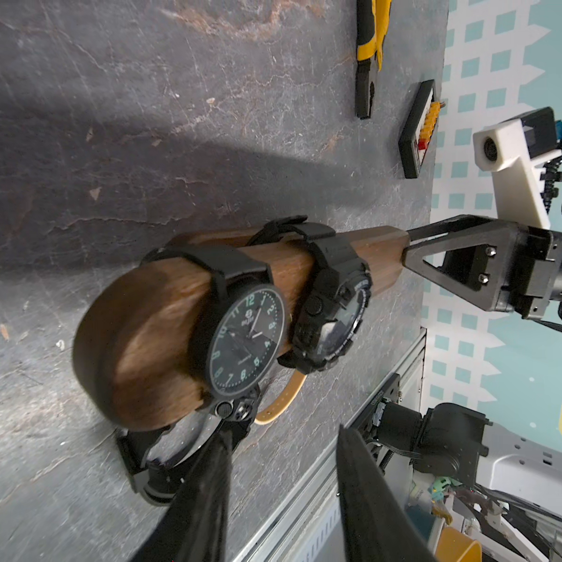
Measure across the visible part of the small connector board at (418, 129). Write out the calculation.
Actual size ≈ 14.4 cm
Opposite edges: (404, 170), (434, 86)
Size in the image = sqrt((434 - 404)^2 + (170 - 86)^2) = 89 px
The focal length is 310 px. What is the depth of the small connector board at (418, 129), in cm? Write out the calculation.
Distance from the camera = focal length * actual size / size in the image = 310 * 14.4 / 89 = 50.2 cm
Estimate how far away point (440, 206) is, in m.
0.69
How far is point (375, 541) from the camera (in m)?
0.06
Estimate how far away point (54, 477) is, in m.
0.15
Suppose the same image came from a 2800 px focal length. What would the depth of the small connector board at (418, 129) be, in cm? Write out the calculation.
Distance from the camera = focal length * actual size / size in the image = 2800 * 14.4 / 89 = 453.0 cm
